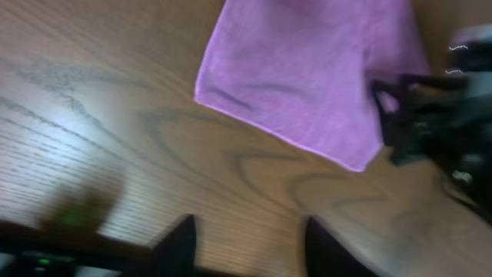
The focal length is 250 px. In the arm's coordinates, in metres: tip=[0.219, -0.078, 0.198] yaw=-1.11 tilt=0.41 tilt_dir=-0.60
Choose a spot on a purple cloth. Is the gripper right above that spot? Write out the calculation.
Purple cloth: pixel (297, 53)
Where the gripper would land: (182, 123)
Error right in the picture: about 0.143 m
Error up in the picture: about 0.081 m
Picture right, in the arm's axes = (cos(yaw), sin(yaw)) = (cos(-1.11), sin(-1.11)) = (0.445, -0.896)
Picture up, in the arm's axes = (-sin(yaw), cos(yaw)) = (0.896, 0.445)
Move = error right * picture right + error up * picture up = 0.143 * (0.445, -0.896) + 0.081 * (0.896, 0.445) = (0.136, -0.092) m
Goal = tip + move = (0.219, -0.078) + (0.136, -0.092) = (0.355, -0.170) m
Length of the move = sqrt(0.136^2 + (-0.092)^2) = 0.164 m
Lined up (within 0.02 m)? 0.164 >= 0.02, so no
